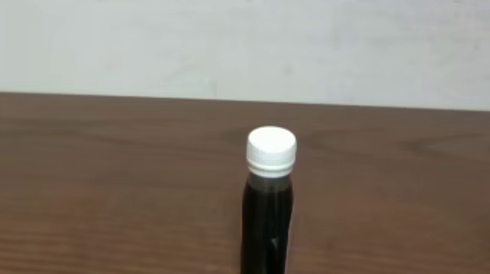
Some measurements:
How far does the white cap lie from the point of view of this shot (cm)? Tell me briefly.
Approximately 28.7 cm.

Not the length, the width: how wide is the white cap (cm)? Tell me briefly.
2.8 cm or so.

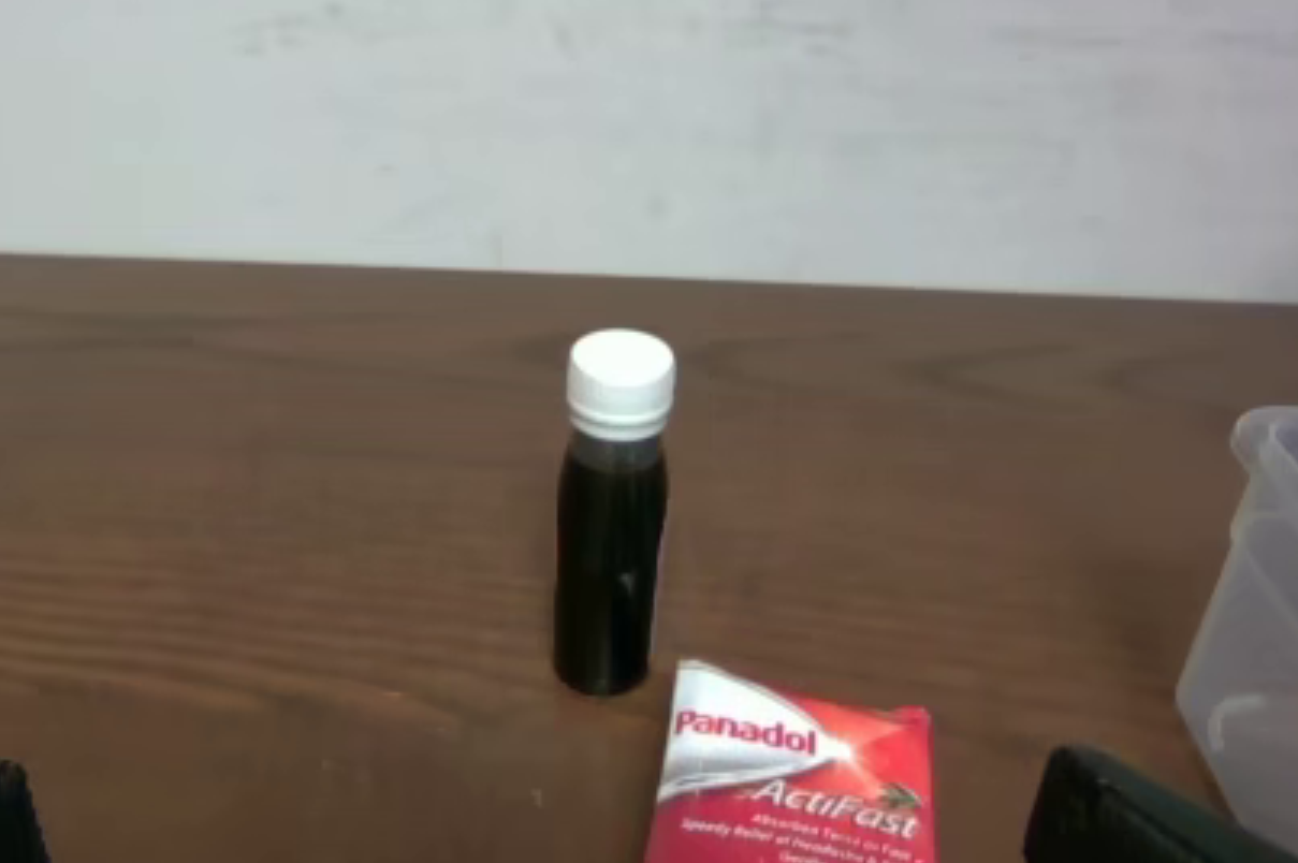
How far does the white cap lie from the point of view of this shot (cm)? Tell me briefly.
Approximately 28.7 cm.

